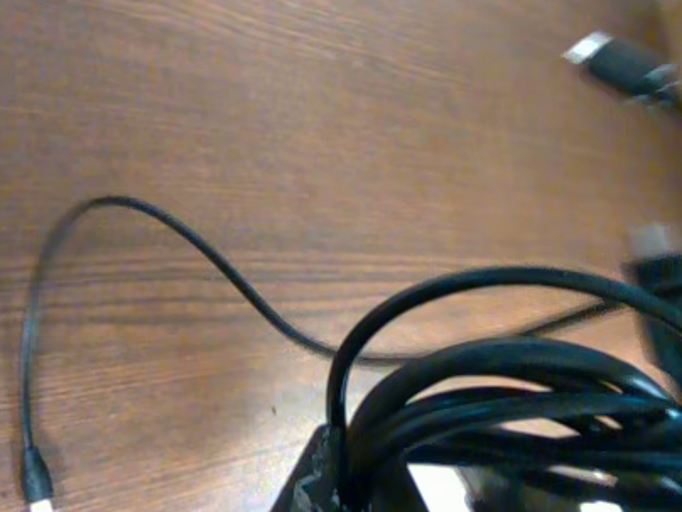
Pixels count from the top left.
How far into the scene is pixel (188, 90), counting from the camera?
301mm.
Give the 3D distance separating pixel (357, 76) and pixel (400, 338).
183mm.
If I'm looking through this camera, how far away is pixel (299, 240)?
326mm.
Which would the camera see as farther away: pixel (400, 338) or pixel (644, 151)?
Pixel (644, 151).
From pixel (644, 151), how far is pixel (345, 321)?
526mm.
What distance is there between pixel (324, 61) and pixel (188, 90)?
105mm.
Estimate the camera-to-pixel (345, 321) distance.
334mm.
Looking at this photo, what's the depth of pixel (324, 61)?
367mm.
